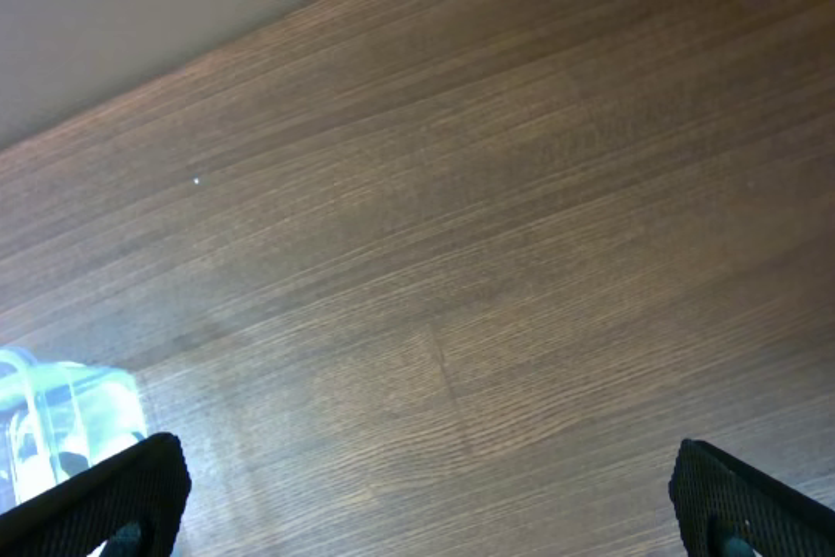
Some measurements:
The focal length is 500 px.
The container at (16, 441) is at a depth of 379 mm.
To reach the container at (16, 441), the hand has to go left.
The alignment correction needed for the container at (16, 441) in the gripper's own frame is 317 mm left and 201 mm down.
